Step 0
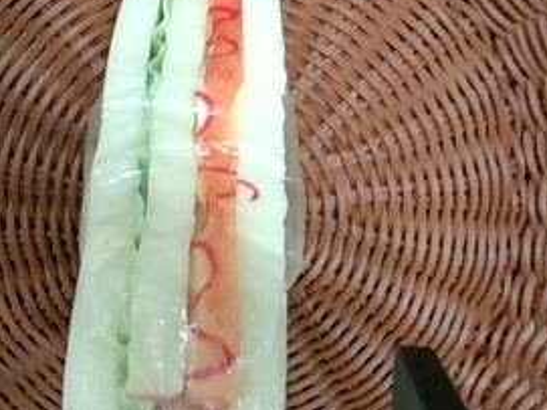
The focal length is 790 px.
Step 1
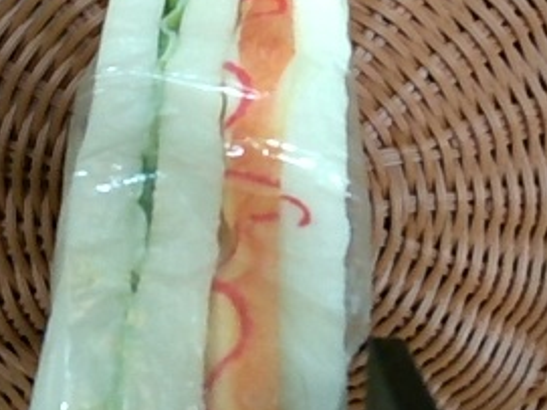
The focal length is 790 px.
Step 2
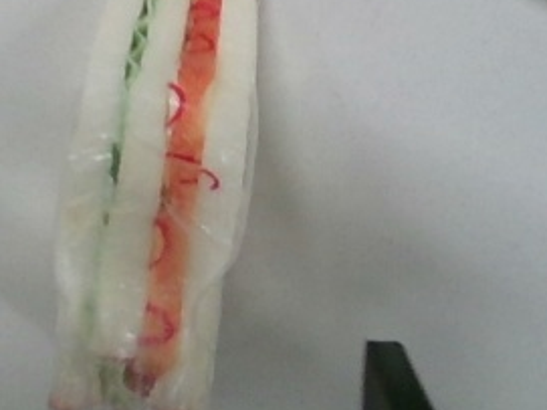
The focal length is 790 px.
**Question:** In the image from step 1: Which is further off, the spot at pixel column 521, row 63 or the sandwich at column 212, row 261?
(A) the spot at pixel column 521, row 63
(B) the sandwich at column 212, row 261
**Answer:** A

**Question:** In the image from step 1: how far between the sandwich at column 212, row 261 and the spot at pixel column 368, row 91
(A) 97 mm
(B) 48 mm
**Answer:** A

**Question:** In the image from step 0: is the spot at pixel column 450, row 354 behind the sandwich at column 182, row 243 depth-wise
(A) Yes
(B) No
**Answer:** A

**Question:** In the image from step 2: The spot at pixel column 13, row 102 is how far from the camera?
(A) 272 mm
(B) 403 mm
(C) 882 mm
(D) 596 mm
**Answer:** A

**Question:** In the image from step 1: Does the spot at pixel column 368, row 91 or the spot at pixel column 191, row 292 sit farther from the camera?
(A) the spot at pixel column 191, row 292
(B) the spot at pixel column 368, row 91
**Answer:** B

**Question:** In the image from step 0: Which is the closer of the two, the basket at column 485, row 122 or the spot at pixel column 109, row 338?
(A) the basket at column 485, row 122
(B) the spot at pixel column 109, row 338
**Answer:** B

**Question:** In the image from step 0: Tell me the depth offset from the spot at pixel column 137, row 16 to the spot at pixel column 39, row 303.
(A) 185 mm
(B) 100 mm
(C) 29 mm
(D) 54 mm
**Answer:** D

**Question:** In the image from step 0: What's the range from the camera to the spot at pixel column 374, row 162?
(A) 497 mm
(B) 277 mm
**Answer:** B

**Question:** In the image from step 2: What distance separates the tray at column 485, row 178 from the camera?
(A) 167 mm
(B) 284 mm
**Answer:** B

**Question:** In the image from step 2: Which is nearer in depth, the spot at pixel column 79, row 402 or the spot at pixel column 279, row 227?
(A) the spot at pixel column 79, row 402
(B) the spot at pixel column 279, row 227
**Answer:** A

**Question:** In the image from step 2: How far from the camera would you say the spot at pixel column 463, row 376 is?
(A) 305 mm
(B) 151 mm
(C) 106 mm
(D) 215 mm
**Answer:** A

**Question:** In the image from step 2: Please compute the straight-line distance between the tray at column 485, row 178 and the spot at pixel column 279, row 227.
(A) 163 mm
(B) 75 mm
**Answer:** B

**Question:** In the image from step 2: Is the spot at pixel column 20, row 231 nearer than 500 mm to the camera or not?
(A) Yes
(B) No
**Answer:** A

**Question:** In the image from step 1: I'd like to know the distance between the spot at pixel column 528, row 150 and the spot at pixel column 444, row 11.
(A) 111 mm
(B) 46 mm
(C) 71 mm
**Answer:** B

